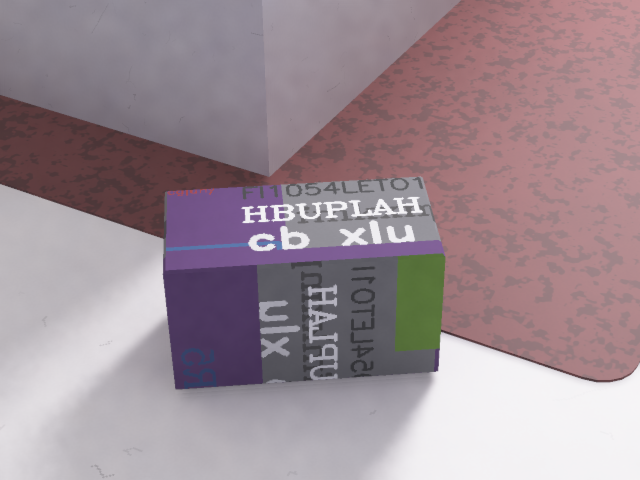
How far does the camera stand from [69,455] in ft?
1.123

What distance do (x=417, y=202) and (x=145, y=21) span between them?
14.4 cm

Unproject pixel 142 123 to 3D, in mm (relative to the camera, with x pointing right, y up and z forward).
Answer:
(-70, 46, 475)

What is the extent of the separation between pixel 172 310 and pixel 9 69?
199mm

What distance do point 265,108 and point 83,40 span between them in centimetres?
8.3

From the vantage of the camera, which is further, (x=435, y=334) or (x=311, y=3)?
(x=311, y=3)

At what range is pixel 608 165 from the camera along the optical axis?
0.460 meters

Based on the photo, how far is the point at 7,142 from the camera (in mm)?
478

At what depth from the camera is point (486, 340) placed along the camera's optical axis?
14.91 inches

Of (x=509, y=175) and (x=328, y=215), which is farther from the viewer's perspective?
(x=509, y=175)

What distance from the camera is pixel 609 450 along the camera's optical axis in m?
0.342

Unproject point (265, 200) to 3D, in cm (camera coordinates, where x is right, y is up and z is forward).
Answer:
(-1.6, 1.2, 36.3)

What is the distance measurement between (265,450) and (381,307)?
53 mm

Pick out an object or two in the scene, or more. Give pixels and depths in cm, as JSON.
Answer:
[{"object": "box", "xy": [302, 282], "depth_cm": 34.2}]

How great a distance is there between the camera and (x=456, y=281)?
0.403 m

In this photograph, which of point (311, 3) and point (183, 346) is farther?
point (311, 3)

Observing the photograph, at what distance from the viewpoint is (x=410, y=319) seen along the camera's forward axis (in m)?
0.353

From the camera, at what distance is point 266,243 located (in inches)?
13.60
